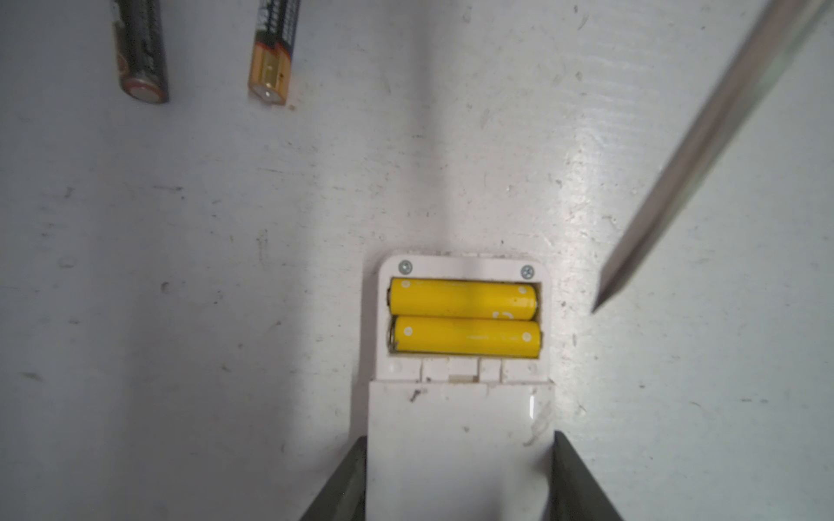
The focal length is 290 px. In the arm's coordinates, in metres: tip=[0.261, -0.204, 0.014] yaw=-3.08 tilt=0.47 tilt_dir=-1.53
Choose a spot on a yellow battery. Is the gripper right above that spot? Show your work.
Yellow battery: at (421, 297)
Spot straight below the gripper: (446, 454)
Offset right in the picture ≈ -0.007 m
Offset up in the picture ≈ 0.048 m
Picture right, in the arm's axes = (cos(yaw), sin(yaw)) = (cos(-3.08), sin(-3.08)) = (-0.998, -0.062)
Picture up, in the arm's axes = (-sin(yaw), cos(yaw)) = (0.062, -0.998)
Move = offset right * picture right + offset up * picture up = -0.007 * (-0.998, -0.062) + 0.048 * (0.062, -0.998) = (0.010, -0.047) m
Goal = tip + move = (0.261, -0.204) + (0.010, -0.047) = (0.271, -0.251) m
Distance to move = sqrt(0.010^2 + (-0.047)^2) = 0.048 m
Lined up (within 0.02 m)? 0.048 >= 0.02, so no
